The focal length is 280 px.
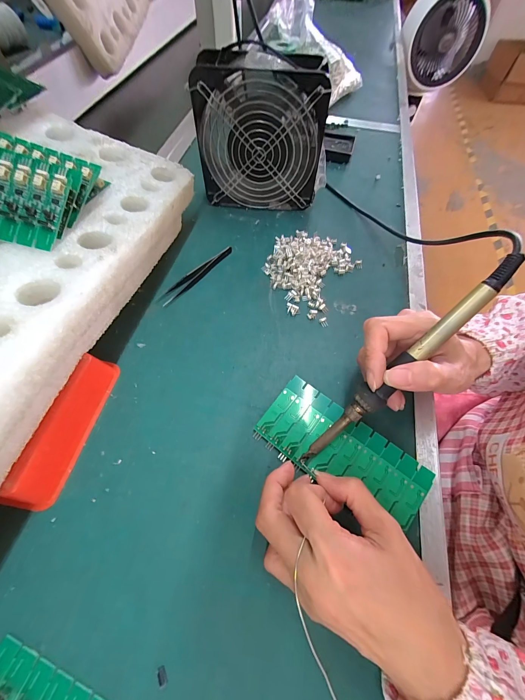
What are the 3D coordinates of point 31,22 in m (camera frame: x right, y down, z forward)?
(-0.613, -0.872, 0.739)

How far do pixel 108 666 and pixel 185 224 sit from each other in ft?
1.411

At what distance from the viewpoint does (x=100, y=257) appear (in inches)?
9.03

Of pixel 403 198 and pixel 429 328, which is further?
pixel 403 198

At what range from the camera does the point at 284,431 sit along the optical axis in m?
0.246

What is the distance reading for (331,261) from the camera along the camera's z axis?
0.352 m

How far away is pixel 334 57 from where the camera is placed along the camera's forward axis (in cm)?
54.1

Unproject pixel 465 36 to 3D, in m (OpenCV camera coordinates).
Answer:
(0.701, -1.082, 0.957)

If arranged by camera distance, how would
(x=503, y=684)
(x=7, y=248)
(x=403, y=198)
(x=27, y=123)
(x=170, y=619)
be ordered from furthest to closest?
(x=403, y=198), (x=27, y=123), (x=7, y=248), (x=170, y=619), (x=503, y=684)

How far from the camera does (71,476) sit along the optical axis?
0.759 feet

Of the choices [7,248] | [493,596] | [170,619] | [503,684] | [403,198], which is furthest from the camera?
[403,198]

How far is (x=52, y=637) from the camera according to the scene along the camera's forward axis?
0.602 ft

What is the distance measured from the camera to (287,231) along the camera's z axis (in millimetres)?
381

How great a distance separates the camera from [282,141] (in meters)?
0.325

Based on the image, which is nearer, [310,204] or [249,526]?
[249,526]

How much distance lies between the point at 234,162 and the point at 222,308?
0.628 ft

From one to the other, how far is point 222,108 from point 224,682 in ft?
1.605

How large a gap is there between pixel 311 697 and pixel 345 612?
75 millimetres

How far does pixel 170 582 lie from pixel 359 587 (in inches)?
5.29

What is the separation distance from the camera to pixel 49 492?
0.219 m

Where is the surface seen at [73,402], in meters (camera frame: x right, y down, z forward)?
(-0.160, 0.045, 0.234)

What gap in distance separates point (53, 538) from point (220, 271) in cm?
29.4

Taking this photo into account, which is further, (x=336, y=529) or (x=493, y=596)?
(x=493, y=596)
